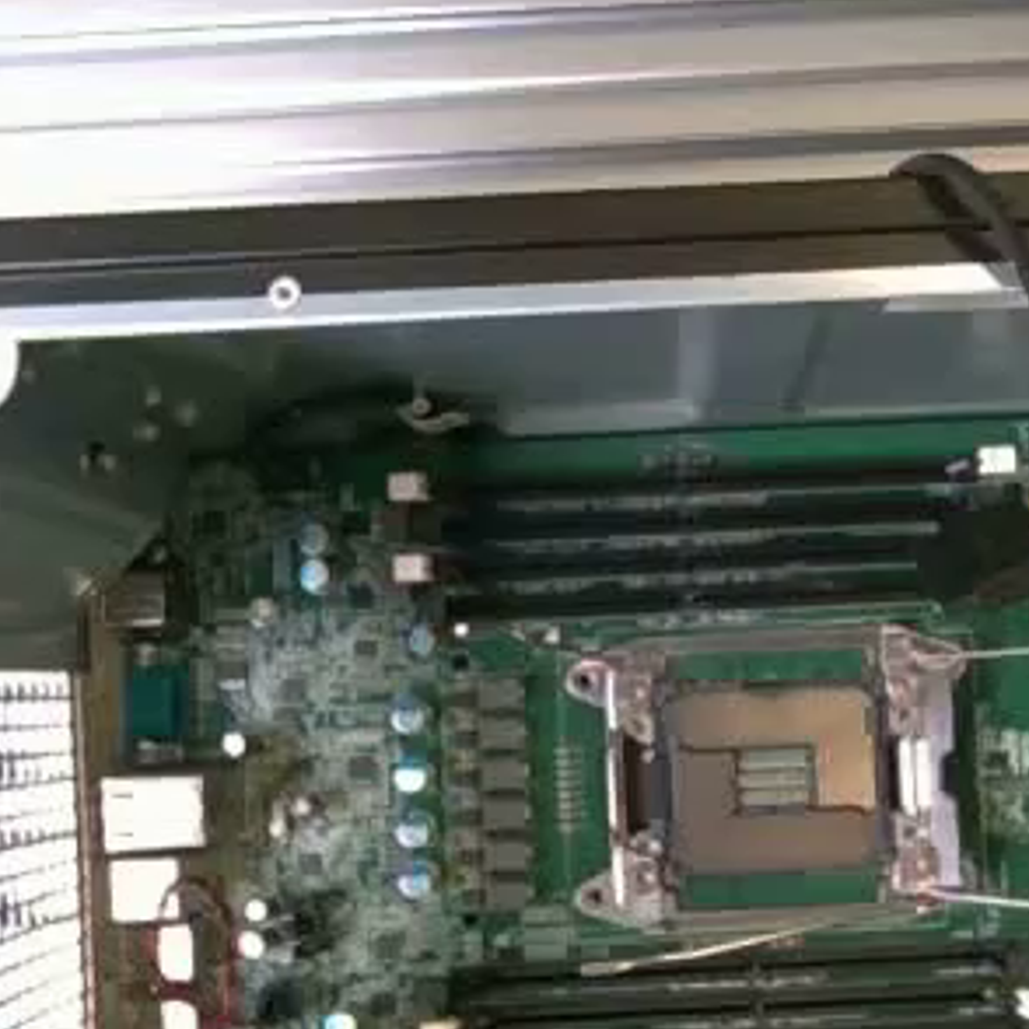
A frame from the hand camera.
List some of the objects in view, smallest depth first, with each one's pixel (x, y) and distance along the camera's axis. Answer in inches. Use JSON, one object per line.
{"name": "black RAM slot", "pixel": [887, 971], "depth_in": 13.8}
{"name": "black RAM slot", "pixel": [477, 526], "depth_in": 13.9}
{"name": "metal CPU socket", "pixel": [757, 782], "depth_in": 13.9}
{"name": "black RAM slot", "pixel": [915, 477], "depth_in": 14.0}
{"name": "black RAM slot", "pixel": [901, 586], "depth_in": 14.0}
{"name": "black RAM slot", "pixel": [680, 551], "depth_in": 14.0}
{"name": "black RAM slot", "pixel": [680, 568], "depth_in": 14.0}

